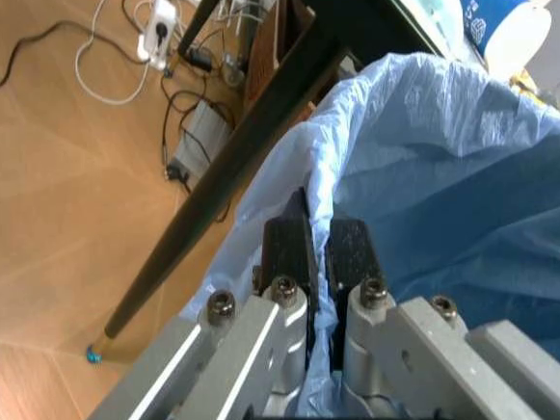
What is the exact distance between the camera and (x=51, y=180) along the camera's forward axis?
76.7 centimetres

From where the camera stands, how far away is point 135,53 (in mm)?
1084

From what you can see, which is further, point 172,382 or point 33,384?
point 33,384

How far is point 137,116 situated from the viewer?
0.99 m

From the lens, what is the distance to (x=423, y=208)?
0.697ft

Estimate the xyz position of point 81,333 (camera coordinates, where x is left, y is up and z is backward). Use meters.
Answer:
(0.436, -0.205, -0.686)

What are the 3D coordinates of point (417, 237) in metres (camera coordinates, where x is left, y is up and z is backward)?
(-0.101, -0.015, -0.224)

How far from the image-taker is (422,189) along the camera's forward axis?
0.671 ft

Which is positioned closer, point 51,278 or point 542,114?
point 542,114

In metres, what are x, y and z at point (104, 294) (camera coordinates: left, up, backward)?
(0.417, -0.151, -0.744)

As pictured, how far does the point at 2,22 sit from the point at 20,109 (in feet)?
0.71

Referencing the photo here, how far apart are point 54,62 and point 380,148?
103.6cm

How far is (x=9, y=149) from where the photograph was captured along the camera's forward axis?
737mm

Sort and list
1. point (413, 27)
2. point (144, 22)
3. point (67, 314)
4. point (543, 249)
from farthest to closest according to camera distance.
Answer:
point (144, 22) > point (67, 314) > point (413, 27) > point (543, 249)

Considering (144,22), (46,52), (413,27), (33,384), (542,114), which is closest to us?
(542,114)

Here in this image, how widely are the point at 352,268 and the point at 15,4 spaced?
3.913ft

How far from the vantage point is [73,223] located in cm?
76.0

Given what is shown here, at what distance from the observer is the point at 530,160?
0.18 meters

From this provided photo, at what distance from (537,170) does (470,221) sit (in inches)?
1.72

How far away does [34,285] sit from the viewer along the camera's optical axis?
0.67 metres

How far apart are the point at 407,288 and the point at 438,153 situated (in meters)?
0.09

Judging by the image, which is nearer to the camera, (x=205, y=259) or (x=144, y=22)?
(x=205, y=259)

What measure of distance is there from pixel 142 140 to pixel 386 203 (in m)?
0.92
